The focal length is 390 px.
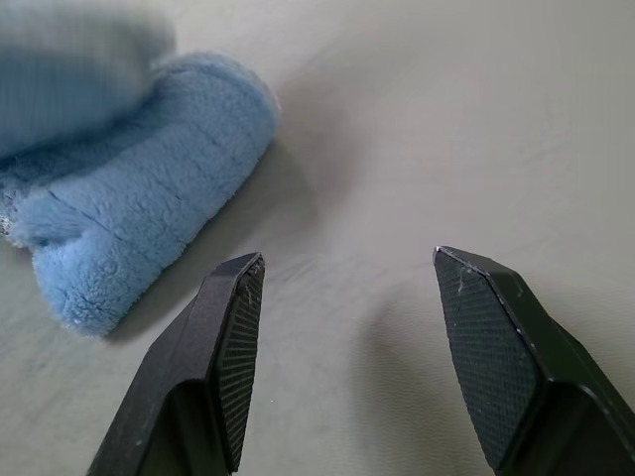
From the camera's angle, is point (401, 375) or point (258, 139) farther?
point (258, 139)

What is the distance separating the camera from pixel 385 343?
114mm

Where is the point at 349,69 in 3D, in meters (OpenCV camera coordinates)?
(0.019, -0.084, 0.195)

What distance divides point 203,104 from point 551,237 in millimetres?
125

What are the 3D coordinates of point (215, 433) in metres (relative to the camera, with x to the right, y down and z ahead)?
(-0.016, 0.032, 0.064)

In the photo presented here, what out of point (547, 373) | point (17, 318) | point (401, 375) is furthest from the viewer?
point (17, 318)

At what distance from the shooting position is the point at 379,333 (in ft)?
0.380

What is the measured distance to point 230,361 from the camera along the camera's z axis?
0.067 m

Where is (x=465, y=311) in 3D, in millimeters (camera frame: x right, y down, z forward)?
(33, 16, 84)

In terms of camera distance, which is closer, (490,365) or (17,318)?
(490,365)

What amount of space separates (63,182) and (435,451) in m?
0.135

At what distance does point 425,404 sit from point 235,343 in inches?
2.30

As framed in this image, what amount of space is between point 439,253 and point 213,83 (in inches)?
4.02

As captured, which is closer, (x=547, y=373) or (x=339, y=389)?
(x=547, y=373)

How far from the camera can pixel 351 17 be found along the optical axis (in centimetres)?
22.5

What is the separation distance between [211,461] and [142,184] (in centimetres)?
9.4

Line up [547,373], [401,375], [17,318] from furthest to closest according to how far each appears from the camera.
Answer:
[17,318], [401,375], [547,373]

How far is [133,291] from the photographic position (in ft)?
0.435

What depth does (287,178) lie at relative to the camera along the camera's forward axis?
0.161m

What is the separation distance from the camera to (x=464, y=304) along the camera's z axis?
0.277 ft

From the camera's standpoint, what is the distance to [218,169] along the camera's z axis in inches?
5.69

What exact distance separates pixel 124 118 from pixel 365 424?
0.413 feet

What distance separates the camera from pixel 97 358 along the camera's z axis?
0.128 meters
